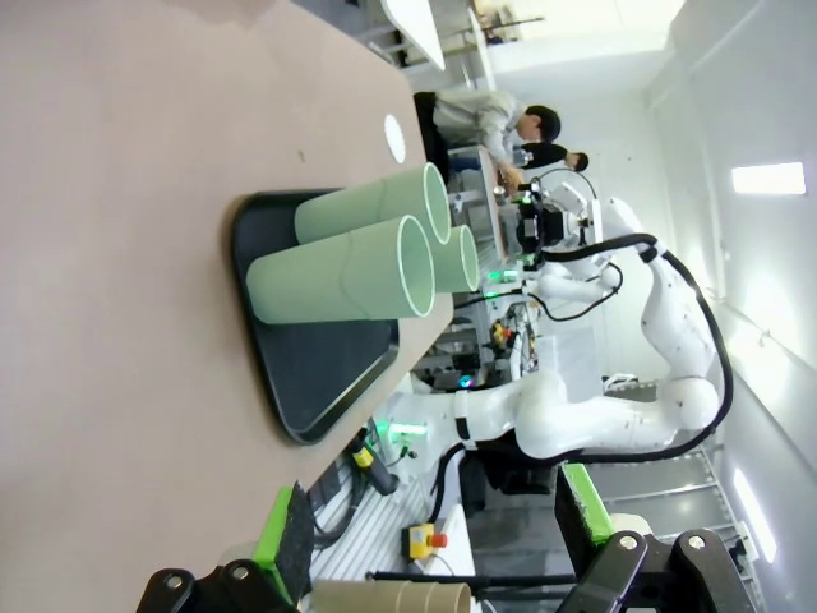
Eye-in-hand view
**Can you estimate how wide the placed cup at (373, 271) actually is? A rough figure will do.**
70 millimeters.

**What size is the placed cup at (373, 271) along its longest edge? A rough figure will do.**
172 millimeters.

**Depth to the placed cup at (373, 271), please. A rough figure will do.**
354 millimeters.

